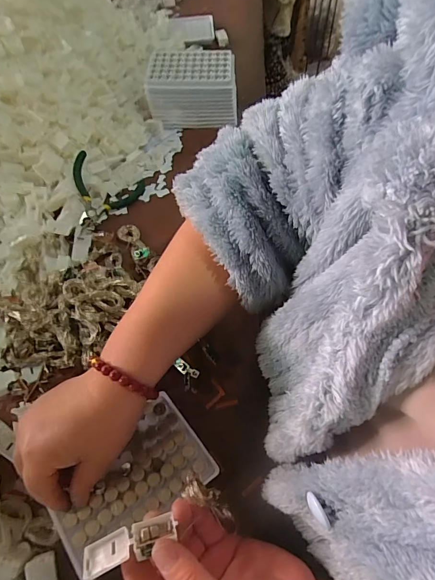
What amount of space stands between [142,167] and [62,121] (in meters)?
0.116

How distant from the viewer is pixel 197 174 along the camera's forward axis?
285mm

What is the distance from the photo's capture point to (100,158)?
516 mm

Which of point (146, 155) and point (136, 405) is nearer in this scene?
point (136, 405)

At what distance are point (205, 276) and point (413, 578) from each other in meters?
0.227

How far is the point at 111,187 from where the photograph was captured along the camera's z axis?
51.2 cm

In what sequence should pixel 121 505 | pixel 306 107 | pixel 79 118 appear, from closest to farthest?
pixel 306 107
pixel 121 505
pixel 79 118

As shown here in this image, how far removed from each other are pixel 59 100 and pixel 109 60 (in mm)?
169

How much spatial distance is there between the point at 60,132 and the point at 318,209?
0.417m

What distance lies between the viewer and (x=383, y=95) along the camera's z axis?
0.157 meters

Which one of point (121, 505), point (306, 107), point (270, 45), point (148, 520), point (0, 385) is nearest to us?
point (148, 520)

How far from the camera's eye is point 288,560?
0.212 metres

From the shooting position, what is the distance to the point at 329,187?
227mm

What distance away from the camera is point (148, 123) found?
0.574 m

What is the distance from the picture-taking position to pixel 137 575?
0.674ft

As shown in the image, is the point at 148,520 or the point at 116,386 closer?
the point at 148,520

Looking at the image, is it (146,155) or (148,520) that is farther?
(146,155)

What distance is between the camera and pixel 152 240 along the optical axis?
1.501 feet

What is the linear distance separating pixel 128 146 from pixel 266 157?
0.340m

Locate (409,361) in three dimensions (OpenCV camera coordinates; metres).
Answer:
(0.095, 0.036, 0.161)

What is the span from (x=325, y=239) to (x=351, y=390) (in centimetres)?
10.1

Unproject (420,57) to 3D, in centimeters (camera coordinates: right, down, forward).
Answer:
(7.9, -8.9, 13.8)

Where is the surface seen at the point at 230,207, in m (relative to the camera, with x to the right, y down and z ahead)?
(0.011, -0.058, 0.262)
